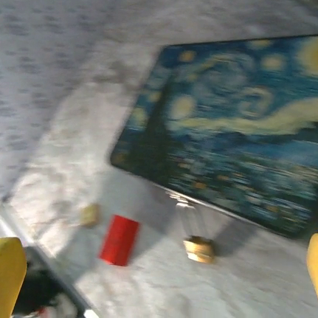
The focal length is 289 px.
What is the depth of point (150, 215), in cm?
39.0
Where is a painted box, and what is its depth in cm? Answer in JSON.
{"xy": [251, 133], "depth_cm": 25.3}
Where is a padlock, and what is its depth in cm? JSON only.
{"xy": [198, 248], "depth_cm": 30.8}
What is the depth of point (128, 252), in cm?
37.7
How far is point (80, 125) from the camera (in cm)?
59.0
